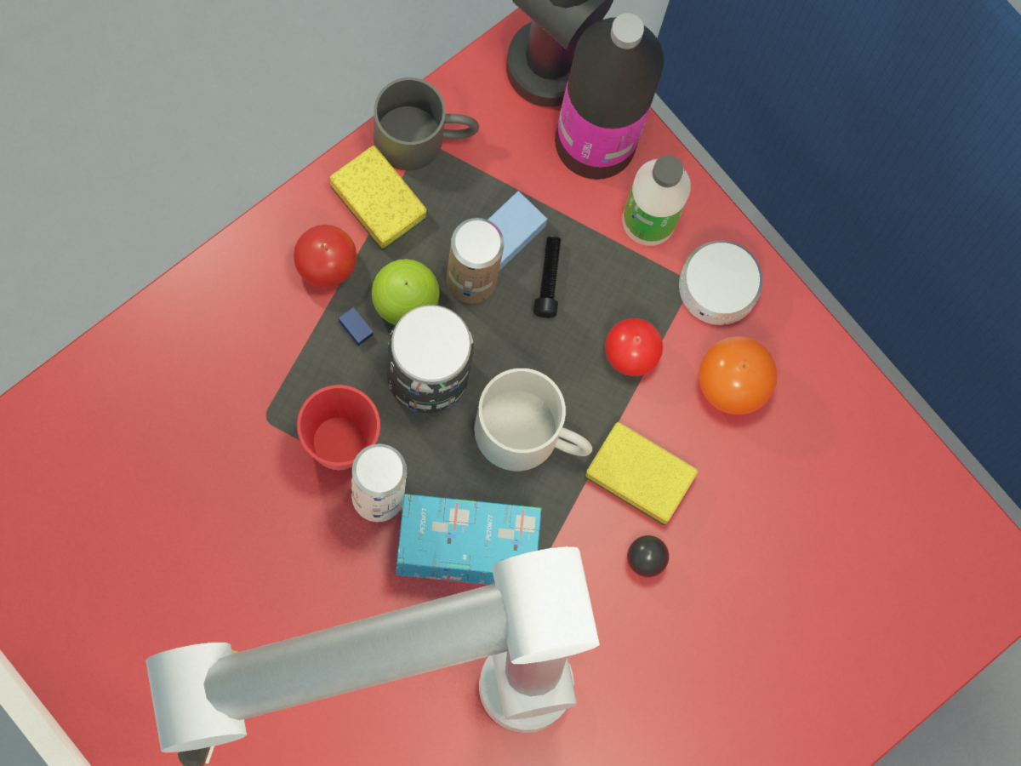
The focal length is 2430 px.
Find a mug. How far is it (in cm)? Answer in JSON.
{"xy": [414, 123], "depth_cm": 258.8}
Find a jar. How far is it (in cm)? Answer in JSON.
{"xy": [429, 358], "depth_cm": 240.0}
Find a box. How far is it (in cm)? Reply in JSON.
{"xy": [517, 225], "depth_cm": 254.2}
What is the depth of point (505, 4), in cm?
339.3
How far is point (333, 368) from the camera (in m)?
2.52
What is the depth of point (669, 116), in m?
3.37
